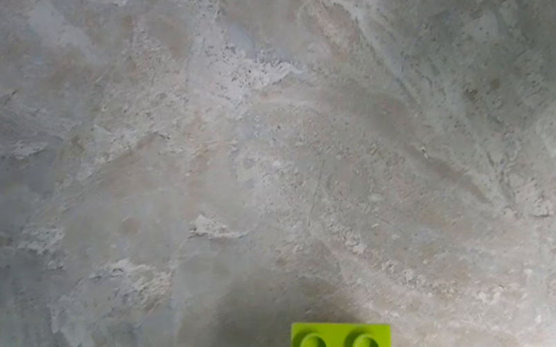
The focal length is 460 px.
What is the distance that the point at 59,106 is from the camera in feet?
0.76

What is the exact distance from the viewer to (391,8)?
9.18 inches

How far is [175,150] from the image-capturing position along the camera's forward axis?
8.66 inches

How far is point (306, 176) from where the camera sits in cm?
21.1

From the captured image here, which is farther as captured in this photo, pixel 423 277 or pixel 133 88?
pixel 133 88

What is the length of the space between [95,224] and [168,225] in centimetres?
3.1

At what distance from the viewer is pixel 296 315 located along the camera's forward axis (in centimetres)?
19.2

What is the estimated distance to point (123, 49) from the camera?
237 mm

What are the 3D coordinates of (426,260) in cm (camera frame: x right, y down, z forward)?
(6.6, 3.6, 19.4)

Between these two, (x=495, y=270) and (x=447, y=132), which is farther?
(x=447, y=132)

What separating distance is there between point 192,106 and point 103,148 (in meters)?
0.04

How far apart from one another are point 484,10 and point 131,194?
0.18m

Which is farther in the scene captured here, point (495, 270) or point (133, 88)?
point (133, 88)

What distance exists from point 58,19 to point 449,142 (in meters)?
0.19

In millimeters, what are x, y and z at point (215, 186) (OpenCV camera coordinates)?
(-26, 7, 213)

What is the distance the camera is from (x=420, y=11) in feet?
0.76

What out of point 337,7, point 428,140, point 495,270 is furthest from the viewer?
point 337,7

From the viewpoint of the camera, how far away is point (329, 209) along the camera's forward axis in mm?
205

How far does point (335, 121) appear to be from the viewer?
8.57 inches

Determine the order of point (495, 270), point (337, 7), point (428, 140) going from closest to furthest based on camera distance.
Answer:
point (495, 270) → point (428, 140) → point (337, 7)

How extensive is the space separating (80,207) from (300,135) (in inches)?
3.93

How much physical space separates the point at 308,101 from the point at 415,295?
0.317 feet

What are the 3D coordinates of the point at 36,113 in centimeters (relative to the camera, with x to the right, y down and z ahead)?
(-10.4, -2.2, 23.0)
